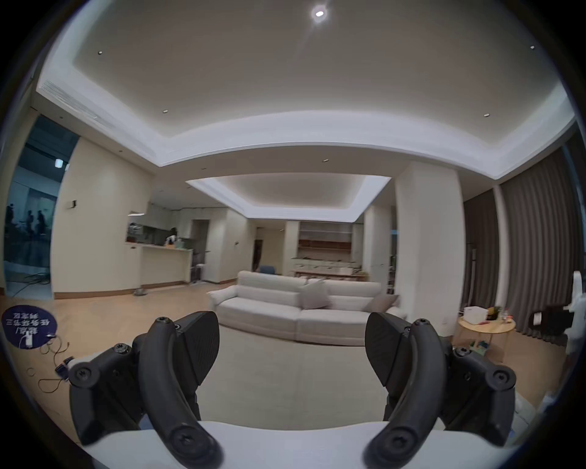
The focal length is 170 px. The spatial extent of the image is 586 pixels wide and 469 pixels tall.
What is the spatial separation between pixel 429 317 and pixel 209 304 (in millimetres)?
2886

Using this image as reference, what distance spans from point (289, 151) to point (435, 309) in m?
2.694

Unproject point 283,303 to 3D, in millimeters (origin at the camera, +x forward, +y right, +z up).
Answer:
(2463, -139, -1023)

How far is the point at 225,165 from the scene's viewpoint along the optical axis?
2.325 metres

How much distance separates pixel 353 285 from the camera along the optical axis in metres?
2.445

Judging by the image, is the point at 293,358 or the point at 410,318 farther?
the point at 410,318

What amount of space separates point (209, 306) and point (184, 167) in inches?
85.31

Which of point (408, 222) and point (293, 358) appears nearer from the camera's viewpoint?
point (293, 358)

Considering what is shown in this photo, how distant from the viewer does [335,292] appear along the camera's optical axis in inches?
96.47

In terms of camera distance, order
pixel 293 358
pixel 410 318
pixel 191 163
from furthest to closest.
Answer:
pixel 191 163 → pixel 410 318 → pixel 293 358

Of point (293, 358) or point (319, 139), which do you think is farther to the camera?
point (319, 139)

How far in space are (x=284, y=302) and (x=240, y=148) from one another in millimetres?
2229

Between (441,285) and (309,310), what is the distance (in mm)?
1782

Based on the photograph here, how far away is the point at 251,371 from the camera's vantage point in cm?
69.5

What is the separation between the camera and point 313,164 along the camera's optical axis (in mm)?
2233

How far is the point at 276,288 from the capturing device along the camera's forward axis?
2603 millimetres

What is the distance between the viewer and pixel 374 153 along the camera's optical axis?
5.894 feet

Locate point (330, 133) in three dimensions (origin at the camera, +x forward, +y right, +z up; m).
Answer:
(1.813, 0.450, 1.209)

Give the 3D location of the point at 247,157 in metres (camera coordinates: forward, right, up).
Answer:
(2.115, -0.608, 1.043)

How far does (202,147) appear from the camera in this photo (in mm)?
2074

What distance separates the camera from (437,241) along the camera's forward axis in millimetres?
1645

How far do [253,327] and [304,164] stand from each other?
2.251 meters

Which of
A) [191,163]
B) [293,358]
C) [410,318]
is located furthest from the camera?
[191,163]
